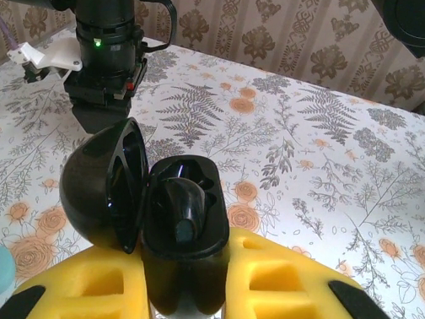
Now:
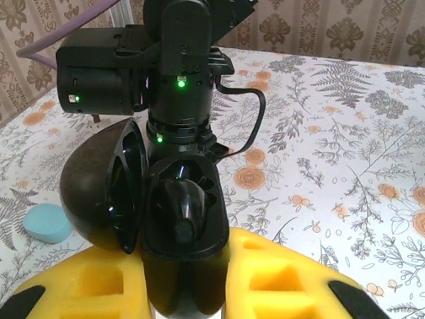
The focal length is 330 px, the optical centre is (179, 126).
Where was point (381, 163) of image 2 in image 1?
[378, 213]
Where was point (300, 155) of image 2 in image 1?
[295, 195]
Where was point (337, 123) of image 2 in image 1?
[329, 160]
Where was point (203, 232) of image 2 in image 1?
on the gripper
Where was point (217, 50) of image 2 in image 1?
moved
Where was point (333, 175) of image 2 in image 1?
[332, 223]
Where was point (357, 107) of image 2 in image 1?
[346, 144]
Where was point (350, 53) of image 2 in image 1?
[329, 81]
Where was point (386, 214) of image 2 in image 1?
[391, 277]
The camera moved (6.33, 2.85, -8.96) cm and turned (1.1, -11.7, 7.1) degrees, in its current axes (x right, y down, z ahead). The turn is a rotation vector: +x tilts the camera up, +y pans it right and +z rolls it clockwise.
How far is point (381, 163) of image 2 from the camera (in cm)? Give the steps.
Same point in image 1: (378, 213)
Lens distortion: small
With the camera's turn undone = (378, 213) rotated by (-1.1, 11.7, -7.1) degrees = (498, 201)
Disparity in x = 498 - 381 = 117 px
Pixels from centre = 498 - 179 = 319 px
Depth = (focal length * move right - pixels from centre * move ahead) / disparity = (330 * 6.33 - 319 * (-8.96)) / 117 = (2088.9 - (-2858.24)) / 117 = 4947.14 / 117 = 42.3 cm
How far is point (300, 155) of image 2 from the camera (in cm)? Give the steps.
Same point in image 1: (295, 195)
Lens distortion: small
With the camera's turn undone = (295, 195) rotated by (-1.1, 11.7, -7.1) degrees = (388, 188)
Disparity in x = 388 - 300 = 88 px
Pixels from centre = 388 - 179 = 209 px
Depth = (focal length * move right - pixels from centre * move ahead) / disparity = (330 * 6.33 - 209 * (-8.96)) / 88 = (2088.9 - (-1872.64)) / 88 = 3961.54 / 88 = 45.0 cm
